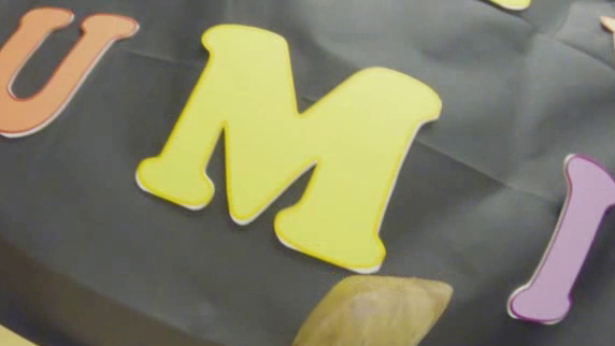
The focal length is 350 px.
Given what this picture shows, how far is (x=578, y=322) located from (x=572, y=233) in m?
0.188

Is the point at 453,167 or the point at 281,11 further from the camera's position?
the point at 281,11

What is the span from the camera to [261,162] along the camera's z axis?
1.420 feet

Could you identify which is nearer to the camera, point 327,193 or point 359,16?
point 327,193

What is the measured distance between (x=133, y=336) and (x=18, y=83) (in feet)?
1.757

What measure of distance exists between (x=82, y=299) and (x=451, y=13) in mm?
765

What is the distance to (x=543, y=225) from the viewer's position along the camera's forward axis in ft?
1.350

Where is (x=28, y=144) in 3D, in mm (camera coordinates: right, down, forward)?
(-430, -81, 428)

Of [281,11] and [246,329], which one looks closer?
[246,329]

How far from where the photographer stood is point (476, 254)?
406mm

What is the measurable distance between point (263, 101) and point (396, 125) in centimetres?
17.0

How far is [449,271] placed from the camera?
1.322 feet

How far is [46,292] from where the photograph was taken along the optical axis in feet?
1.287

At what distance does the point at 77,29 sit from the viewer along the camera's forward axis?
491 mm

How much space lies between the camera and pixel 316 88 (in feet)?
1.486

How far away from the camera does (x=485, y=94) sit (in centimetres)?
46.7

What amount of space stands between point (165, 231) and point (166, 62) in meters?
0.279

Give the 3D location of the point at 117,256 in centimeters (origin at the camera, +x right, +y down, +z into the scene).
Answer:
(-25.1, 11.3, 40.7)

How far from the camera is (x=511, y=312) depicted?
1.307 feet

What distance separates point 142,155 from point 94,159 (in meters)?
0.077

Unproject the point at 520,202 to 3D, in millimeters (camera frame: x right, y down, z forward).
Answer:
(290, 30, 420)
